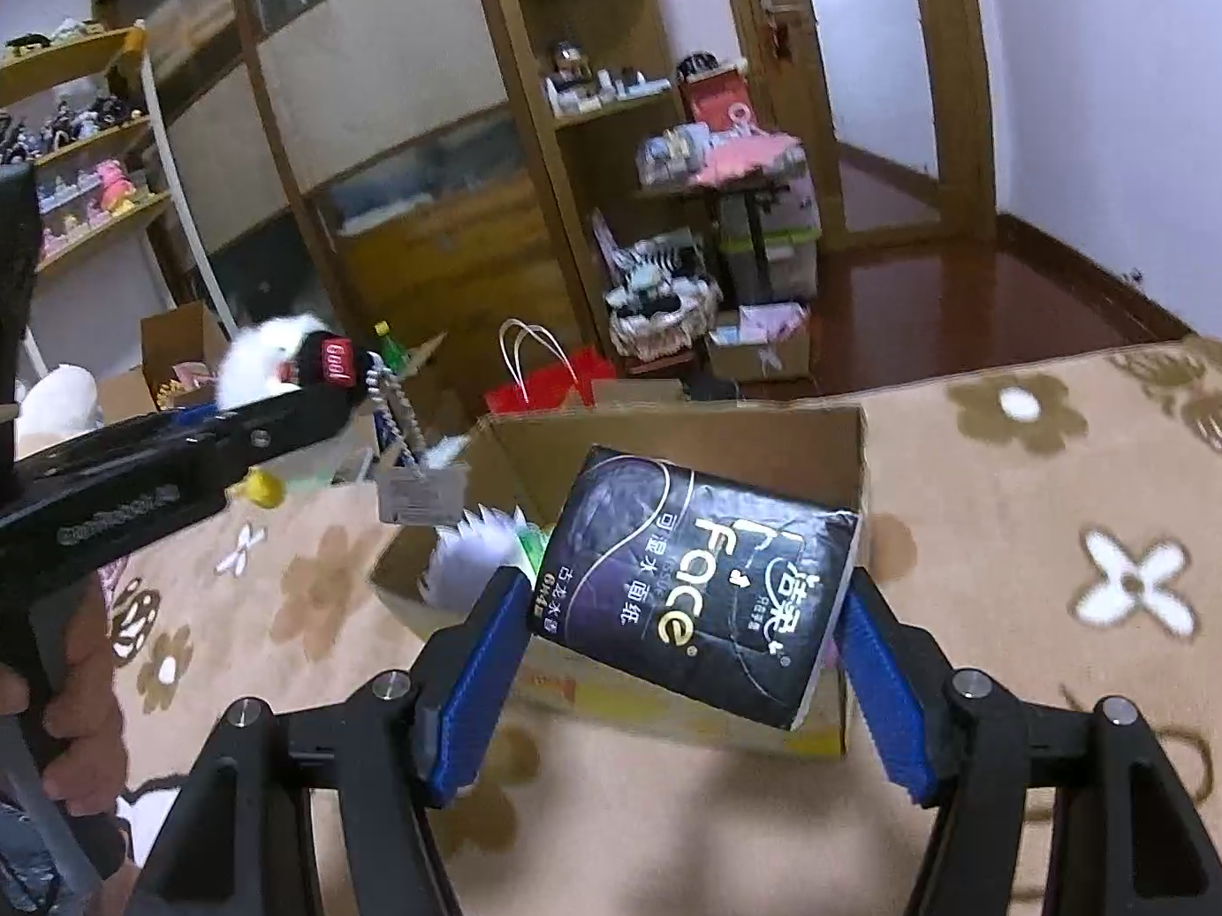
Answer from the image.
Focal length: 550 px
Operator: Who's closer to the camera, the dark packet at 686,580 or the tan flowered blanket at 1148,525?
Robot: the dark packet
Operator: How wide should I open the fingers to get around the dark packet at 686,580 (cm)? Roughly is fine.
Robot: 4 cm
